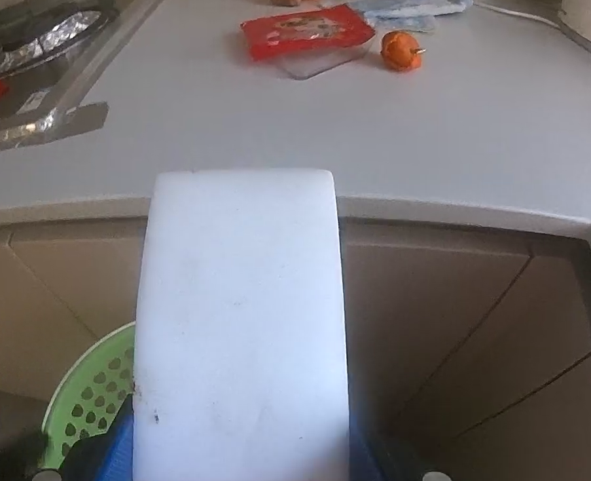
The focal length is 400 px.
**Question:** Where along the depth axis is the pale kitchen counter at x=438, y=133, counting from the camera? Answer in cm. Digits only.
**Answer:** 27.8

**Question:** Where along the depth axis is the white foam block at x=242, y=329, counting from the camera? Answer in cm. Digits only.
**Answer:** 10.6

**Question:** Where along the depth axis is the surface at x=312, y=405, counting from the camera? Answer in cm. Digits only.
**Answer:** 9.7

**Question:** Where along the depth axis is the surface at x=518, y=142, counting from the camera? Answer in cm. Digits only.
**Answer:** 27.9

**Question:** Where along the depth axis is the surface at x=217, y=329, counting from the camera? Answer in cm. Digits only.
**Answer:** 10.6

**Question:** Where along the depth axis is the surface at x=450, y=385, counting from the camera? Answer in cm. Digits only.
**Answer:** 47.4

